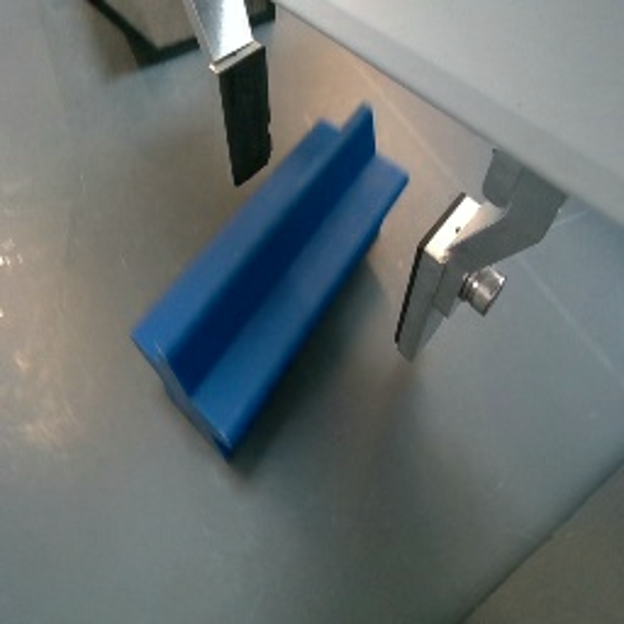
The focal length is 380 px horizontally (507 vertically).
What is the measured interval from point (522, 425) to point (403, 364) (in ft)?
0.144

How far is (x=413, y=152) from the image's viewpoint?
0.192m

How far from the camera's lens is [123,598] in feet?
0.361

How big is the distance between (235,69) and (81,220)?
0.094 metres

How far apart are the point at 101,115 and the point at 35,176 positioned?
4.2 cm

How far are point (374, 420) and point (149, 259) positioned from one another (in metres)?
0.106

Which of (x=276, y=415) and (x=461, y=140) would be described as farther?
(x=461, y=140)

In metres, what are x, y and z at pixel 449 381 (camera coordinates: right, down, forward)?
(0.053, 0.019, 0.140)

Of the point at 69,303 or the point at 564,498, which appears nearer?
the point at 564,498

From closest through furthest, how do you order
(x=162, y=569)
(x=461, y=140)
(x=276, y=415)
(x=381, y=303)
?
(x=162, y=569) → (x=276, y=415) → (x=381, y=303) → (x=461, y=140)

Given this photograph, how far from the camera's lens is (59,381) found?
139 mm

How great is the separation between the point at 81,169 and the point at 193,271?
11.2 centimetres

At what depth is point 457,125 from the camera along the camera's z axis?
0.202 metres

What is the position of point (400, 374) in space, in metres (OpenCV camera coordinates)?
(0.036, 0.017, 0.141)

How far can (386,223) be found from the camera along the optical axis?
17.2 centimetres

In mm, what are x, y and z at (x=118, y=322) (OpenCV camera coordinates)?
(-74, 3, 149)

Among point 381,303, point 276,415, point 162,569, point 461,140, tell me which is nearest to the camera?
point 162,569

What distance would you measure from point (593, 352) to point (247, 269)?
134mm

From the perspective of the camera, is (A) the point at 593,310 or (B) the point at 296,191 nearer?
(B) the point at 296,191

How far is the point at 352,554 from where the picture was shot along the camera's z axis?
0.379 feet

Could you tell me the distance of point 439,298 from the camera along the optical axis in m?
0.118

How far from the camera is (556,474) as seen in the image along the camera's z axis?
0.126 metres

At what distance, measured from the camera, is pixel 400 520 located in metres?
0.120
